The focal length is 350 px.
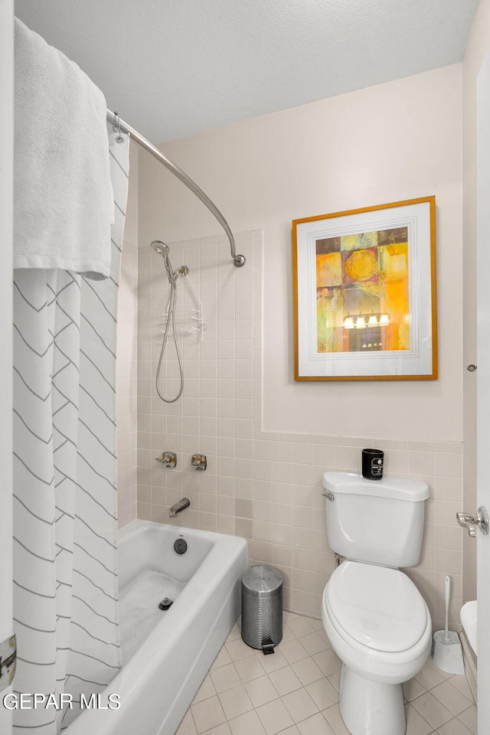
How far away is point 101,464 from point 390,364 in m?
1.29

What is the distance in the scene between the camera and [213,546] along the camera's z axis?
1836 mm

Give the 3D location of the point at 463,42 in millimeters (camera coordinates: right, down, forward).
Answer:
(903, -1342, 1458)

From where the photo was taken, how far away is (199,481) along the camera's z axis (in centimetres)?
198

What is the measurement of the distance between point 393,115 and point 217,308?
1235 mm

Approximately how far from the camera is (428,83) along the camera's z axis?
1.59 metres

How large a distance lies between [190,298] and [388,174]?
1162 millimetres

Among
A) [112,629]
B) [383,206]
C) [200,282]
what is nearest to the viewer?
[112,629]

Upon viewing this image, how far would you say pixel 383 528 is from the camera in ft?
4.93

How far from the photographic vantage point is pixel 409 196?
162 centimetres

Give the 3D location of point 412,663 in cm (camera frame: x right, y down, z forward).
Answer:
(50, 89, 106)

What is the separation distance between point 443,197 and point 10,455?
72.4 inches

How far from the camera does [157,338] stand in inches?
82.4

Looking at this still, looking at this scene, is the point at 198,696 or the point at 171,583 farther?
the point at 171,583

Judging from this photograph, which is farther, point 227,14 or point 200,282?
point 200,282

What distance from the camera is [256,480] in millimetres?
1862

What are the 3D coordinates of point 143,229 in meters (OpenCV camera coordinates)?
(-0.62, -0.84, 2.16)

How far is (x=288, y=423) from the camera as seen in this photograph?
1816 mm

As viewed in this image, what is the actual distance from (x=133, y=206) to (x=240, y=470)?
1.68 meters

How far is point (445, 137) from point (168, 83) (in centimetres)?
130

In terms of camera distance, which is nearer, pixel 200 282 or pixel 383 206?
pixel 383 206

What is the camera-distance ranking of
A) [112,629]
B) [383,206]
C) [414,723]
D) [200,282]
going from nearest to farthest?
[112,629] → [414,723] → [383,206] → [200,282]

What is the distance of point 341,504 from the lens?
5.18ft
